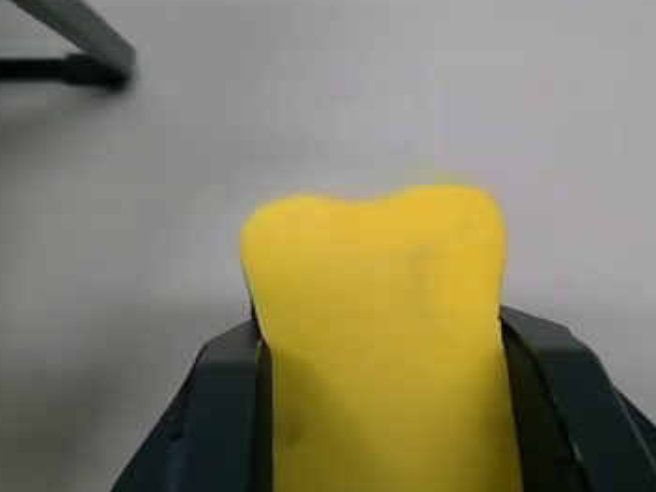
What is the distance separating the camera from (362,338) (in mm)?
88

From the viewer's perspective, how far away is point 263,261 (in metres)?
0.094

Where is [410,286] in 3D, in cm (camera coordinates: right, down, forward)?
(1.0, 0.5, 9.1)

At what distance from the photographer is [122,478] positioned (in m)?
0.067

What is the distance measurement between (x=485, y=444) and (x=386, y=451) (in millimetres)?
11

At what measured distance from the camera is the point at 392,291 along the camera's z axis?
9.1 cm

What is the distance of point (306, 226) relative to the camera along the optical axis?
96 mm

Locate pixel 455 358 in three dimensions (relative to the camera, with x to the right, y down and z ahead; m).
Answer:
(0.015, 0.013, 0.087)

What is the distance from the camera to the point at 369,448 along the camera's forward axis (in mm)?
82

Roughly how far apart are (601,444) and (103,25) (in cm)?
11.6

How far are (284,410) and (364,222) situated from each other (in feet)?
0.088

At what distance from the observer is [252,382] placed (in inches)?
2.97

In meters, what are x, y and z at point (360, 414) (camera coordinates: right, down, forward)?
(0.004, 0.019, 0.084)

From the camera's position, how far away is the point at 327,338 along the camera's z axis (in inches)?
3.47

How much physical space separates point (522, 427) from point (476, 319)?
0.014 metres

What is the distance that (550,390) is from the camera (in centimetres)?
7.4
